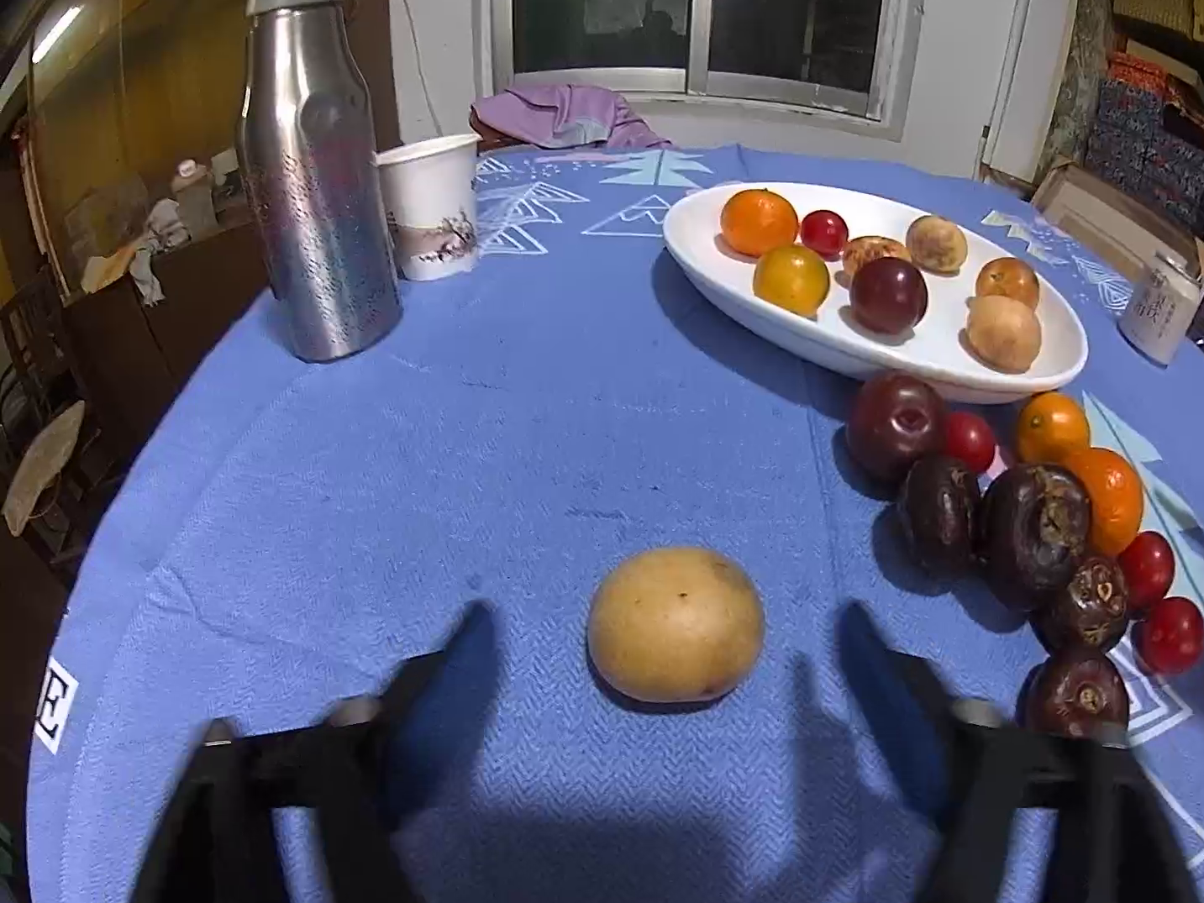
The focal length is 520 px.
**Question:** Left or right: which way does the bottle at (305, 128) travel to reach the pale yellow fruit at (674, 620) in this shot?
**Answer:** Right.

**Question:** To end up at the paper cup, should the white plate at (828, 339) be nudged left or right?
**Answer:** Left.

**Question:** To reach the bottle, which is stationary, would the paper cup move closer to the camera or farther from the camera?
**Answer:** Closer.

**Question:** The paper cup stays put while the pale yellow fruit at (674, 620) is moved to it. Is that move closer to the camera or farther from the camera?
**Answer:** Farther.

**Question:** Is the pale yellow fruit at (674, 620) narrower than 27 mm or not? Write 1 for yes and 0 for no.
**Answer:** 0

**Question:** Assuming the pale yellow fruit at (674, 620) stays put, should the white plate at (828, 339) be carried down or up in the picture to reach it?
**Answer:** Down.

